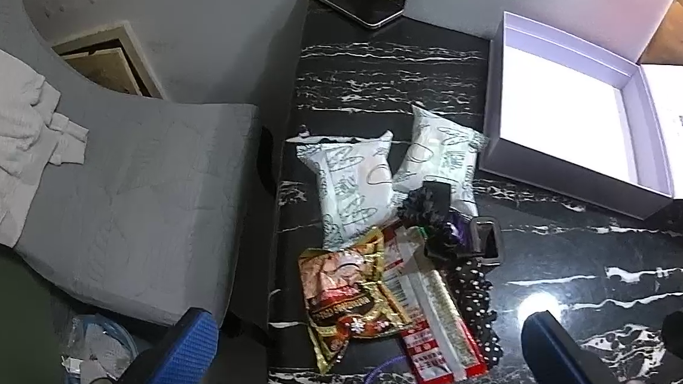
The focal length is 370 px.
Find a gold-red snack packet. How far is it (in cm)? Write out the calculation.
Pixel: (349, 303)
Endpoints: (306, 313), (388, 289)
Span in the image = sqrt((388 - 306)**2 + (313 - 289)**2) = 85 px
True span ~ 7.6 cm
Distance from the camera = focal length * true span / span in the image = 370 * 7.6 / 85 = 33.1 cm
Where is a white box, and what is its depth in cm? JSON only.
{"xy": [588, 125], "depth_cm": 44.8}
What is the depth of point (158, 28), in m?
0.784
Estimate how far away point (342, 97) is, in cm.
45.8
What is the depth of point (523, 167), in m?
0.390
